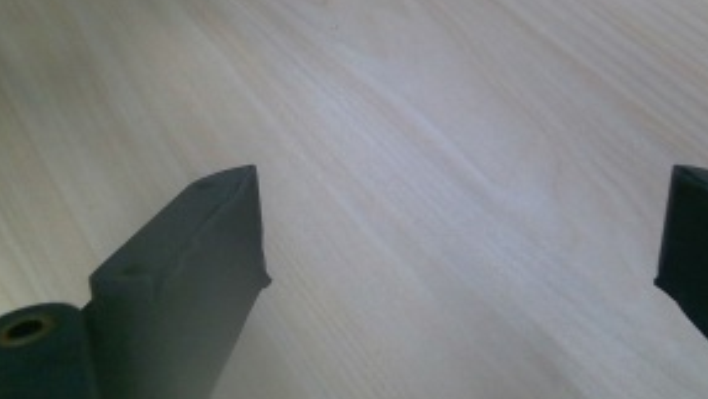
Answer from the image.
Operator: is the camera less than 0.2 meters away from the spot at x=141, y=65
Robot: No.
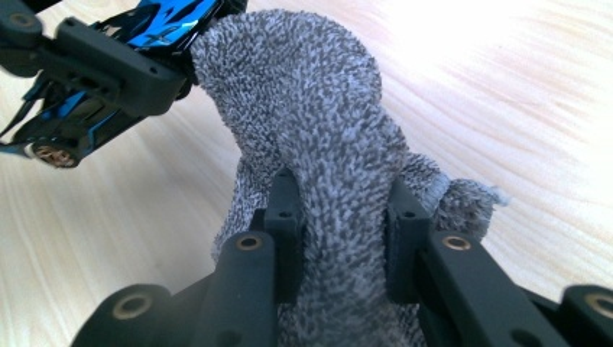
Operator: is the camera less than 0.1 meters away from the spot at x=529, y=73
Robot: No.
